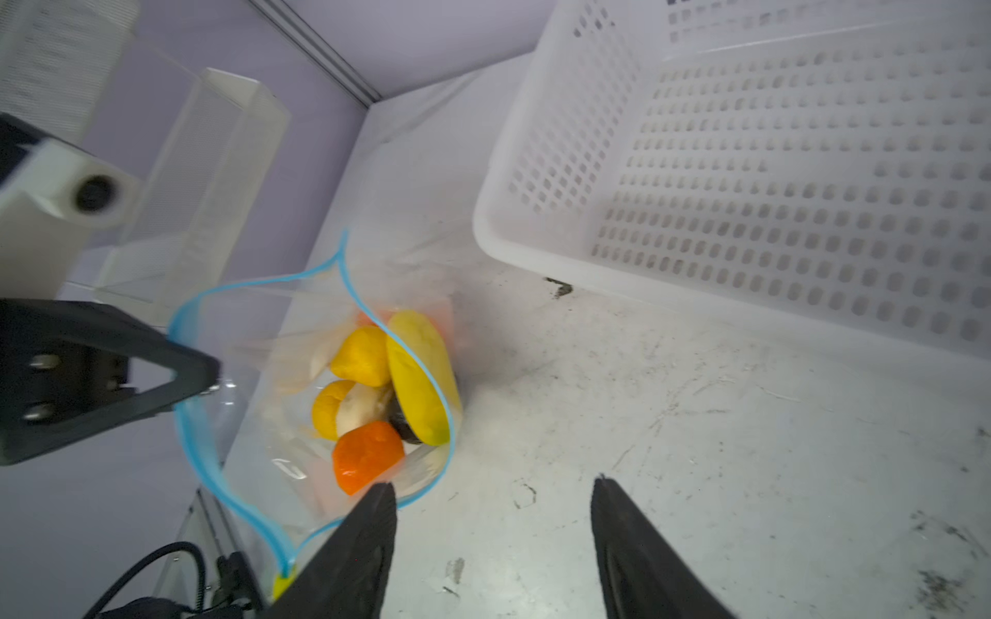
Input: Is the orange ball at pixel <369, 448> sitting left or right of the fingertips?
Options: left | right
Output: left
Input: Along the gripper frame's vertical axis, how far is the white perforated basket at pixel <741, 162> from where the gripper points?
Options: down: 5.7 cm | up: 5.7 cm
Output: up: 5.7 cm
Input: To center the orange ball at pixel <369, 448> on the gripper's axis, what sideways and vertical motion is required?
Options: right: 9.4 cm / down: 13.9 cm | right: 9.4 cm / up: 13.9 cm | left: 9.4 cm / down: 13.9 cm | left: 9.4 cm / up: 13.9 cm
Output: left: 9.4 cm / down: 13.9 cm
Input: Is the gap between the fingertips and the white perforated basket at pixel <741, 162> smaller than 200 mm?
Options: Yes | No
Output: No
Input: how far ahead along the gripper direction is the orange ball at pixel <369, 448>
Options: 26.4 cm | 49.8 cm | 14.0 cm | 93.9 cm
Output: 14.0 cm
